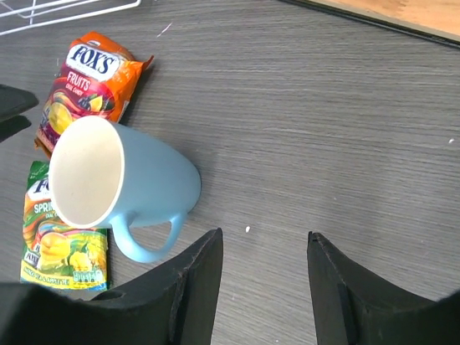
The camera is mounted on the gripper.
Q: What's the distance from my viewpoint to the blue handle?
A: 22 centimeters
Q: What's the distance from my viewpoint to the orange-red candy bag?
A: 34 centimeters
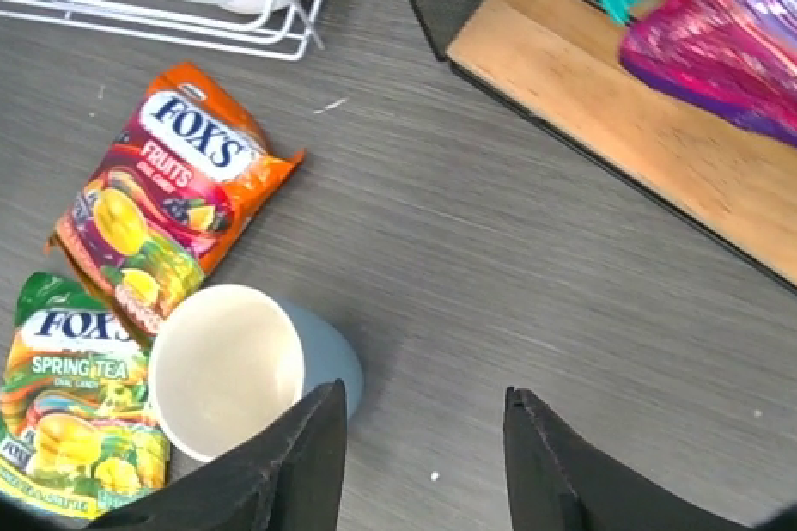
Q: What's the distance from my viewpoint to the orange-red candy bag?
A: 41 centimeters
